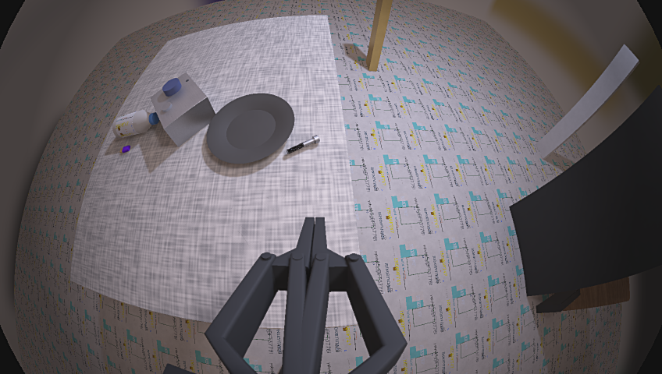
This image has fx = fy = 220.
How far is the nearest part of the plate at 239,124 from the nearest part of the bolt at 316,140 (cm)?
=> 1.1
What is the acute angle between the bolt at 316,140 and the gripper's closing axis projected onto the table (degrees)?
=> 30
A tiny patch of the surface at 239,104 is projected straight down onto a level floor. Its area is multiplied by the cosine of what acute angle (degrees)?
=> 19
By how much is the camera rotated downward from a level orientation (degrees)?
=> 65
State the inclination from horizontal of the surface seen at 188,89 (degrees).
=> 0
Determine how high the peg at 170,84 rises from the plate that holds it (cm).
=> 1.8
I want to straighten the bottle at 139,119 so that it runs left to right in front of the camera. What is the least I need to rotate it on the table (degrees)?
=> 4
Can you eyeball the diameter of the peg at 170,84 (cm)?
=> 4.6
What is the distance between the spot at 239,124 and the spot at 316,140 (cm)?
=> 17.6
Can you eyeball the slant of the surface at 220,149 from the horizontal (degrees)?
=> 18
